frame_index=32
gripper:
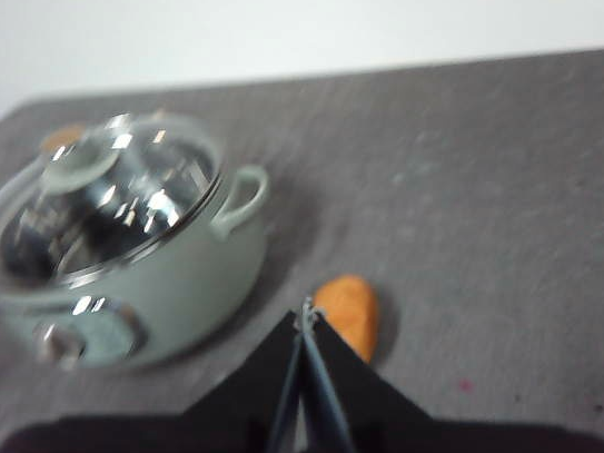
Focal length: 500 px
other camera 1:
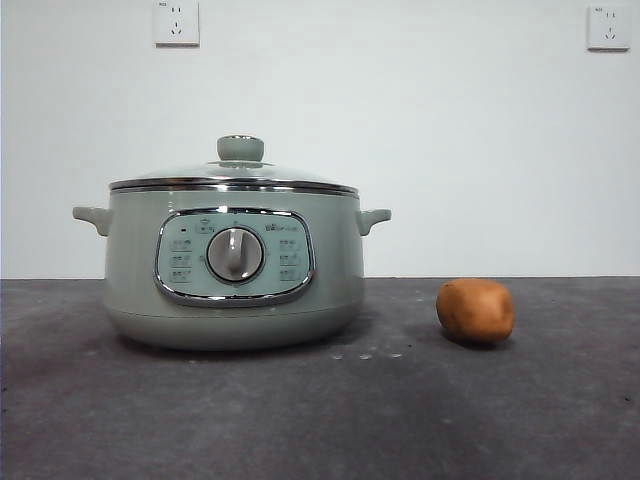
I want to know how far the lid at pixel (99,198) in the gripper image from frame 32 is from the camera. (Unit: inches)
approximately 21.2 inches
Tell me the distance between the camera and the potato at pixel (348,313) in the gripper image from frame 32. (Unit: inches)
approximately 15.4 inches
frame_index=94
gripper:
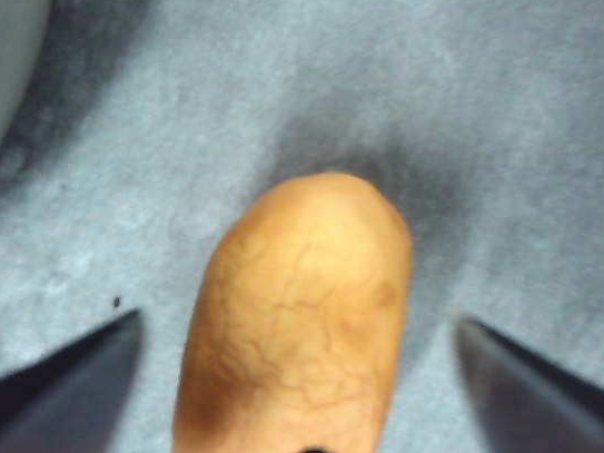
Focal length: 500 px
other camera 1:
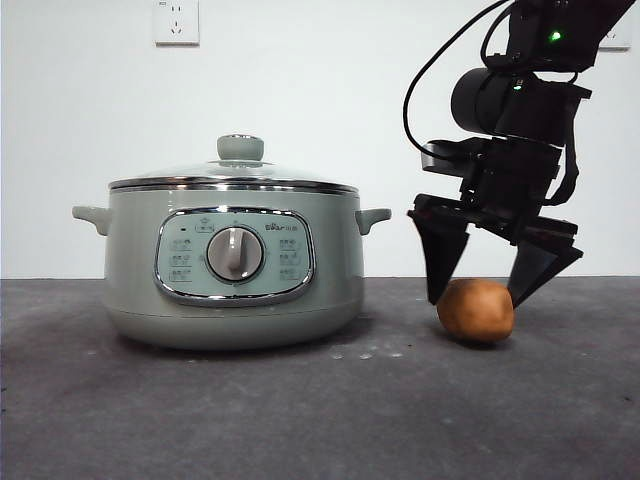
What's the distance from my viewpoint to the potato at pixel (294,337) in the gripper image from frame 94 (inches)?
approximately 4.4 inches
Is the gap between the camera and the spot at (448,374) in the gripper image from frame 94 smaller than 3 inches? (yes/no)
no
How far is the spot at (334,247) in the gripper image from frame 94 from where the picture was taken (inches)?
approximately 4.5 inches
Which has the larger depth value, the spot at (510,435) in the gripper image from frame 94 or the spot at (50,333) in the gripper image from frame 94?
the spot at (50,333) in the gripper image from frame 94
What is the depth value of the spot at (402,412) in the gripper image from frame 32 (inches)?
approximately 3.2 inches
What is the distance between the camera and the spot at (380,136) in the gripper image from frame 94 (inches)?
approximately 6.3 inches
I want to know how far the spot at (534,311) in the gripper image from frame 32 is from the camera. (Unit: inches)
approximately 16.2 inches
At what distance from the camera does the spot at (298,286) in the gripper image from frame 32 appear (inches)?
approximately 19.5 inches
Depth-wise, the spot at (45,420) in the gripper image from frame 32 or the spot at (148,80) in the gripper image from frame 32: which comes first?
the spot at (45,420) in the gripper image from frame 32
